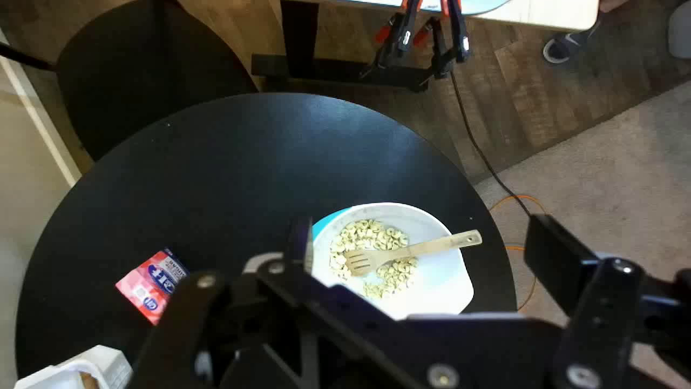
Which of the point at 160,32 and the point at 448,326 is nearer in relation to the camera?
the point at 448,326

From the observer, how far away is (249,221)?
82.4 centimetres

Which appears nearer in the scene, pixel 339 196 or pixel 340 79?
pixel 339 196

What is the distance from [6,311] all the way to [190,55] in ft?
2.384

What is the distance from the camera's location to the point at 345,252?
0.819m

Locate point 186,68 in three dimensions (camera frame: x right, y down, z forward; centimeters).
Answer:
(-43.0, -33.7, 105.7)

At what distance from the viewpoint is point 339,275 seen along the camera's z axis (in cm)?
82.6

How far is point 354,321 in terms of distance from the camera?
8.7cm

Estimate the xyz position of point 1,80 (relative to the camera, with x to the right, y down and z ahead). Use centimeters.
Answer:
(-115.0, -38.0, 131.6)

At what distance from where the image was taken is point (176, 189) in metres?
0.803

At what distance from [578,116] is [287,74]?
53.58 inches

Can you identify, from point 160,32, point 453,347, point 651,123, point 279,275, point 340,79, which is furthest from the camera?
point 651,123

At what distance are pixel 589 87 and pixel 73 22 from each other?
7.351 feet

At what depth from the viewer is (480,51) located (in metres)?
1.778

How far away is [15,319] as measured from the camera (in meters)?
0.797

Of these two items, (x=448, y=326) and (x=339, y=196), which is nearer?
(x=448, y=326)

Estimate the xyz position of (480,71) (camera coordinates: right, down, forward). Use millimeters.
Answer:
(599, -561, 1788)

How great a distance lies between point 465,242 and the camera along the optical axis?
2.255 ft

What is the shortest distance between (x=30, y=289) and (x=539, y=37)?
202.3 centimetres

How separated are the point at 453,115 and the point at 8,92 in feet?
5.506

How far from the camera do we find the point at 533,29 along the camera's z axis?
179.6 cm

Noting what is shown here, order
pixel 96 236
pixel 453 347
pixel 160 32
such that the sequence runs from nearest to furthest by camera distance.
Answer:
pixel 453 347, pixel 96 236, pixel 160 32

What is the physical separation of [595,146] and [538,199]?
0.371 metres
